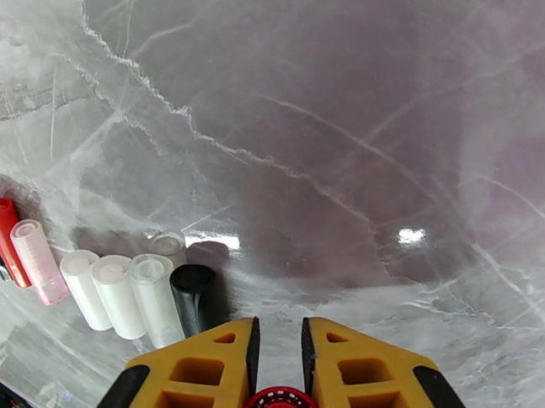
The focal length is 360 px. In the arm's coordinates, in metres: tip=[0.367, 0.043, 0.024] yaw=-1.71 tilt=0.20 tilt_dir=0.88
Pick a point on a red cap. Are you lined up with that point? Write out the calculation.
Red cap: at (275, 396)
Spot straight below the gripper: (295, 292)
Offset right in the image ≈ 0.002 m
Offset up in the image ≈ 0.007 m (measured parallel to the ground, though from here the point appears below the landing spot)
Image right, in the arm's axes = (cos(yaw), sin(yaw)) = (cos(-1.71), sin(-1.71)) = (-0.139, -0.990)
Image up, in the arm's axes = (-sin(yaw), cos(yaw)) = (0.990, -0.139)
Move = offset right * image right + offset up * image up = 0.002 * (-0.139, -0.990) + 0.007 * (0.990, -0.139) = (0.007, -0.003) m
Target = tip + move = (0.367, 0.043) + (0.007, -0.003) = (0.374, 0.040) m
Length of the move = sqrt(0.007^2 + (-0.003)^2) = 0.008 m
Lined up (within 0.02 m)? 0.008 < 0.02, so yes
